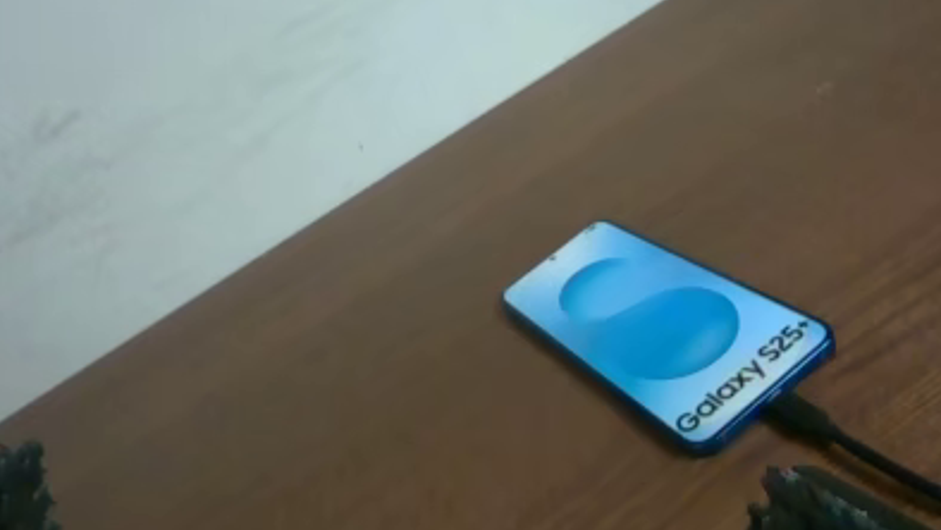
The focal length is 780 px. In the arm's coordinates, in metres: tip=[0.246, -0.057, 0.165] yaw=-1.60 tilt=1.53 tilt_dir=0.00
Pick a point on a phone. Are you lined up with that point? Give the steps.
Phone: at (698, 347)
Spot straight below the gripper: below the image
Error right in the image ≈ 0.046 m
Error up in the image ≈ 0.193 m
Image right, in the arm's axes = (cos(yaw), sin(yaw)) = (cos(-1.60), sin(-1.60)) = (-0.029, -1.000)
Image up, in the arm's axes = (-sin(yaw), cos(yaw)) = (1.000, -0.029)
Move = error right × image right + error up × image up = 0.046 × (-0.029, -1.000) + 0.193 × (1.000, -0.029) = (0.192, -0.052) m
Target = tip + move = (0.246, -0.057) + (0.192, -0.052) = (0.438, -0.109) m
Distance to move = √(0.192² + (-0.052)²) = 0.199 m
Lined up (within 0.02 m)? 0.199 ≥ 0.02, so no
